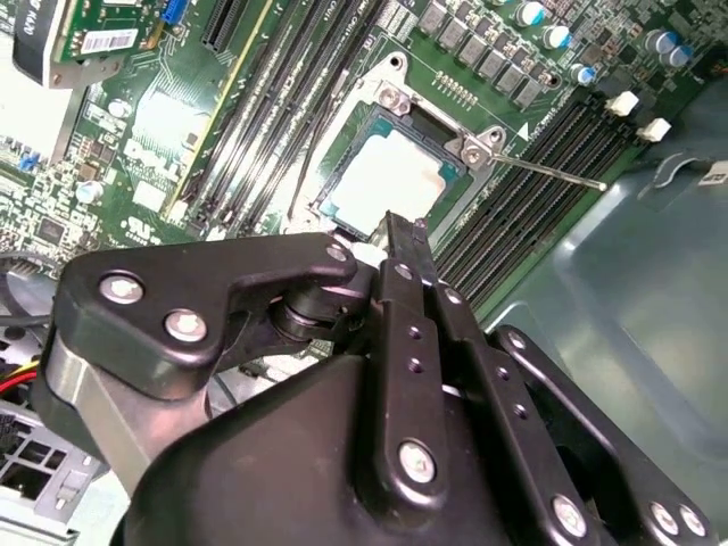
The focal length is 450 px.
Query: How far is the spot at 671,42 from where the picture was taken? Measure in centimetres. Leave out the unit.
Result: 18.0
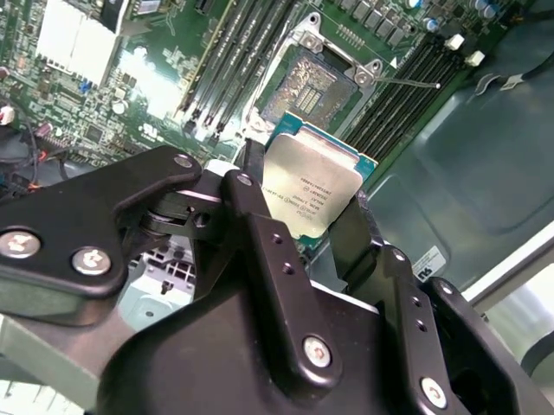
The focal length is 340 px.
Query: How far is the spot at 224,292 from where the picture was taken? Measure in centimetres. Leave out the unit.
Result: 7.3
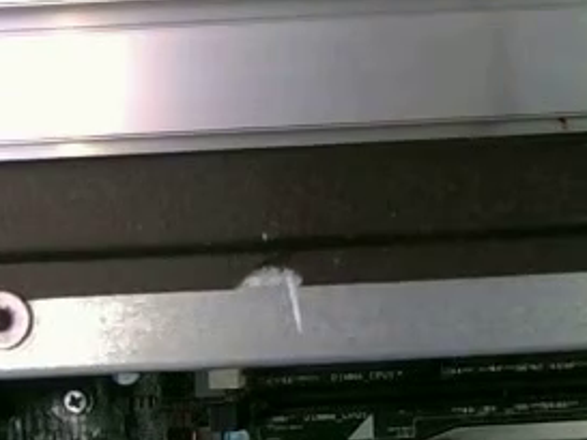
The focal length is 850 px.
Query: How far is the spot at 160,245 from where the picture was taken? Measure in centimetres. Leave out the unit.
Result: 7.3
